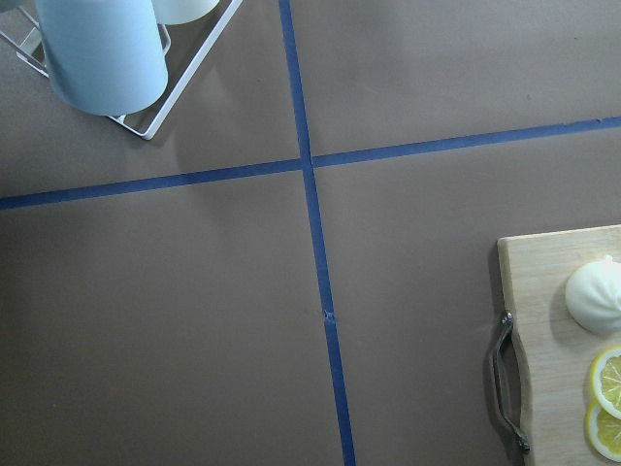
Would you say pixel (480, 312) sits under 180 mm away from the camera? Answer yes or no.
No
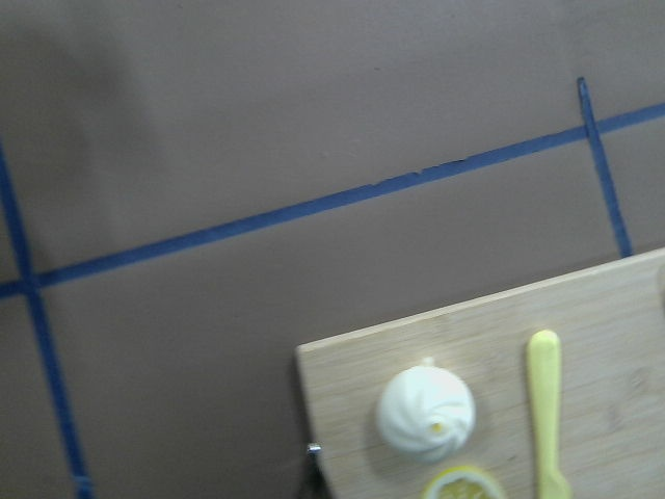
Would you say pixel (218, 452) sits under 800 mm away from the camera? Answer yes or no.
Yes
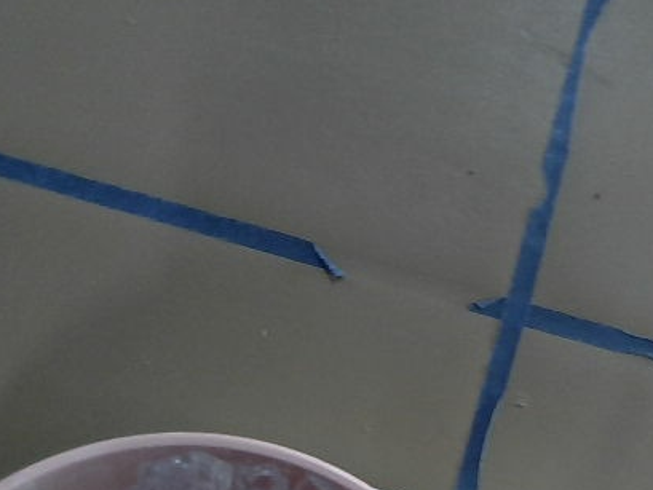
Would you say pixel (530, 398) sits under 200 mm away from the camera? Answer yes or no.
No
